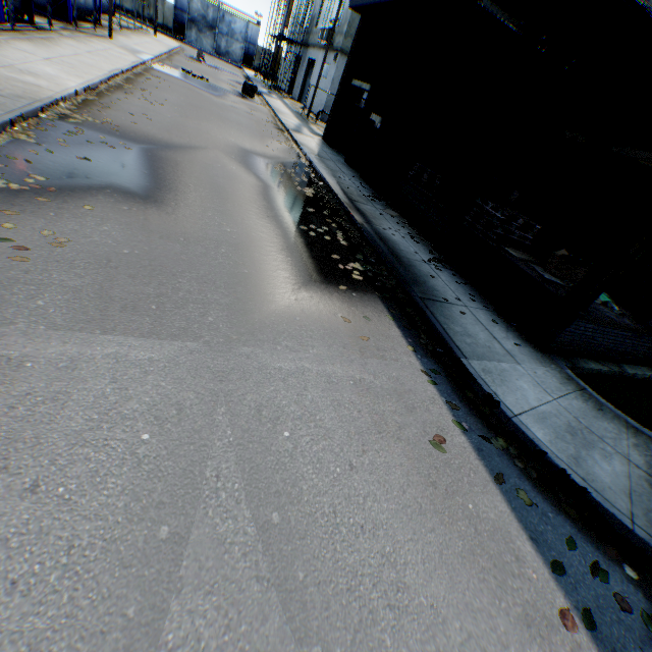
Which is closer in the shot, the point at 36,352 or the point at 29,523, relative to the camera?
the point at 29,523

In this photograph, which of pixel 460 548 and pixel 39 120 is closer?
pixel 460 548

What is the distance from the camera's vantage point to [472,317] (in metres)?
6.89

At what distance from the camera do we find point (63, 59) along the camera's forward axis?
37.3 ft

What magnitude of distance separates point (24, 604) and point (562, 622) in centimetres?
402

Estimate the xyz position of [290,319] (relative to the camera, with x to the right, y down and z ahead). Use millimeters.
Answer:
(-521, -98, 4832)

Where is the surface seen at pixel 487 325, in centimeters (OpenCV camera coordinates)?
(339, -1, 685)

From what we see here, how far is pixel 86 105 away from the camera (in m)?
9.04

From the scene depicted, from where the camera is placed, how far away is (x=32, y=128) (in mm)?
6586

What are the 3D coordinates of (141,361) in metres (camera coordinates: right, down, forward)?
(-1.89, 0.36, 3.34)

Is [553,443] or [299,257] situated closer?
[553,443]

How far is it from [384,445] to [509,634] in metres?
1.74

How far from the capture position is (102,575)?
2.04 metres

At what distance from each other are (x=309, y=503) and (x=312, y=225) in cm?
674

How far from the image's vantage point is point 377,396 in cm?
422

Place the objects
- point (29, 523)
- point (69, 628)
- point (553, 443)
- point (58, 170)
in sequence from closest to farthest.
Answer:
point (69, 628) < point (29, 523) < point (553, 443) < point (58, 170)

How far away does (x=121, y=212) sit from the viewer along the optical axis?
17.8ft

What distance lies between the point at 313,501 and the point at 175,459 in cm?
123

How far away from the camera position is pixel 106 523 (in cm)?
224

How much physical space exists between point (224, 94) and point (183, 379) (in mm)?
24051

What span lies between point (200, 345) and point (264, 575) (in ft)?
7.74

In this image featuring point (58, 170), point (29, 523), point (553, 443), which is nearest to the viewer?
point (29, 523)

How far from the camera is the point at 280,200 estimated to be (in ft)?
29.1
